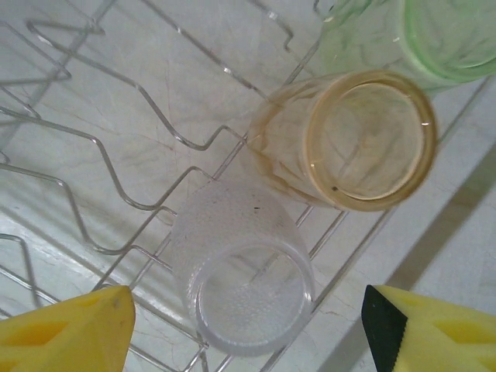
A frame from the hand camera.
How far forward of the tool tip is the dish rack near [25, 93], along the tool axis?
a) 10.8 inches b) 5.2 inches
b) 5.2 inches
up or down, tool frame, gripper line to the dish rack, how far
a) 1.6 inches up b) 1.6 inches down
a) 1.6 inches up
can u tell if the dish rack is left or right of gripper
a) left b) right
a) left
